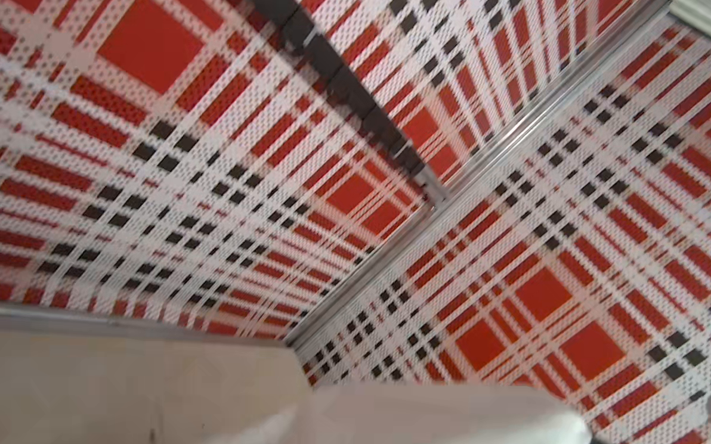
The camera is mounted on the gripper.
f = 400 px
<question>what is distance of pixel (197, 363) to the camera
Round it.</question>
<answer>0.63 m</answer>
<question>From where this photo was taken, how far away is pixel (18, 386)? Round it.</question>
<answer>0.42 m</answer>
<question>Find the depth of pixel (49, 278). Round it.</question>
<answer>0.52 m</answer>
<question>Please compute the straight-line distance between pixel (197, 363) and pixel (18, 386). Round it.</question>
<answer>0.24 m</answer>
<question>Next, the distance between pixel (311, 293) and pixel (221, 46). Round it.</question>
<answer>0.52 m</answer>
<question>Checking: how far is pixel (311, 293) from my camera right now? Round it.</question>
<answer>0.84 m</answer>
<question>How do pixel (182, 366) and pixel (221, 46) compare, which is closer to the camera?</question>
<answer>Pixel (221, 46)</answer>
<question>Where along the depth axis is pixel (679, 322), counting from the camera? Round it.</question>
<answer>0.60 m</answer>
